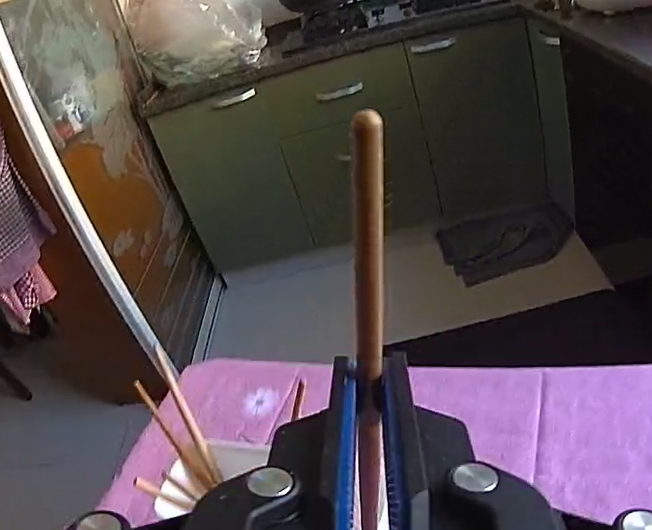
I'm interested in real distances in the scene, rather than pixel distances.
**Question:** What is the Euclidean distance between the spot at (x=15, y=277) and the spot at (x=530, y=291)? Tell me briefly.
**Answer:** Straight line: 149 cm.

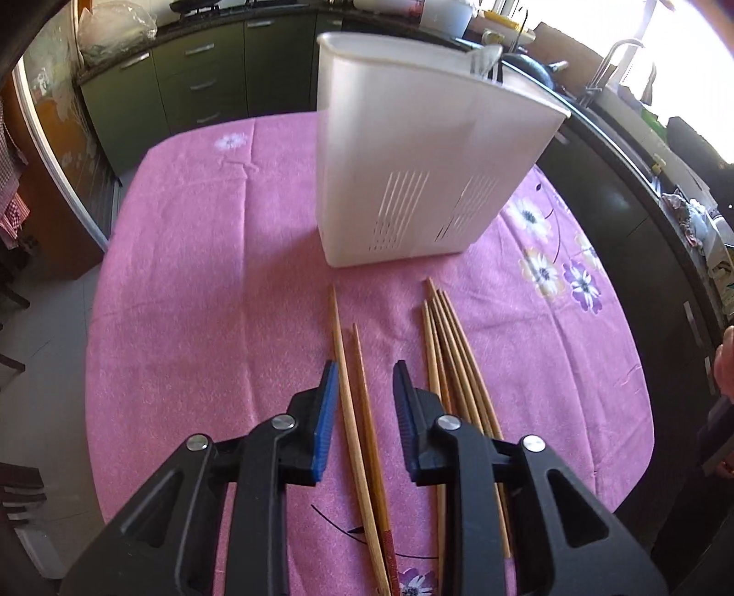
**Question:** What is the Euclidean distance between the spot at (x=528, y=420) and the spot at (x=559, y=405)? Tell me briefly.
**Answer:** Straight line: 4 cm.

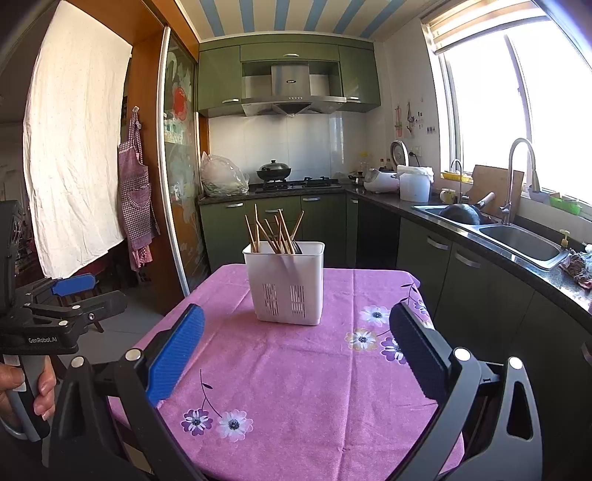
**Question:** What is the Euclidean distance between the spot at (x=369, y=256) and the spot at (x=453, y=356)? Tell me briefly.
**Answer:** Straight line: 158 cm.

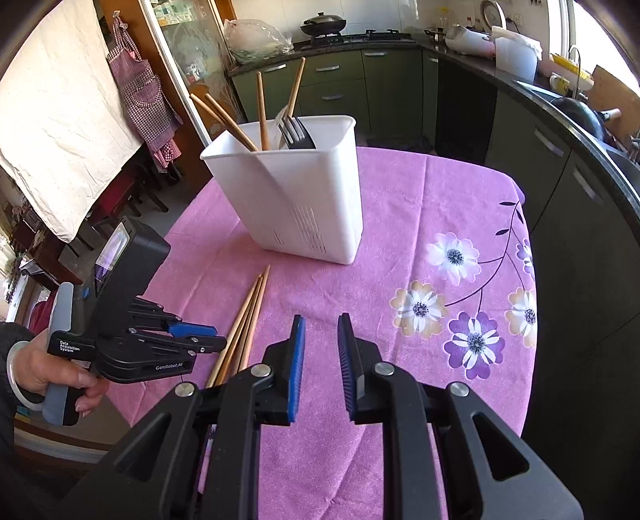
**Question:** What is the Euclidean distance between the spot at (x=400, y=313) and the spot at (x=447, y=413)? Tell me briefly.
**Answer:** Straight line: 19 cm.

